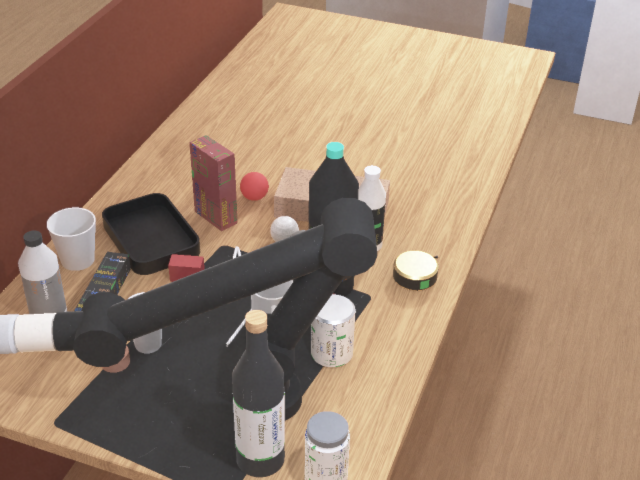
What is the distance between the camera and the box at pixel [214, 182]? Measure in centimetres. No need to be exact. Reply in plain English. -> The camera's distance to the box at pixel [214, 182] comes out to 194 centimetres.
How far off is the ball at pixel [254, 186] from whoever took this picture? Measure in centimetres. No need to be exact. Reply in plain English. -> Looking through the camera, the ball at pixel [254, 186] is about 205 centimetres away.
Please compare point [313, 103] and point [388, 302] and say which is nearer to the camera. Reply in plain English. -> Out of point [313, 103] and point [388, 302], closest to the camera is point [388, 302].
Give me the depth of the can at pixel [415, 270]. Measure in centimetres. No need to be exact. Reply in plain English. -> The z-distance from the camera to the can at pixel [415, 270] is 187 centimetres.
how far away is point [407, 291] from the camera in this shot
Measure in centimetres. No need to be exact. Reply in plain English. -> Measured from the camera, point [407, 291] is 187 centimetres away.
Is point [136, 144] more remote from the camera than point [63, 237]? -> yep
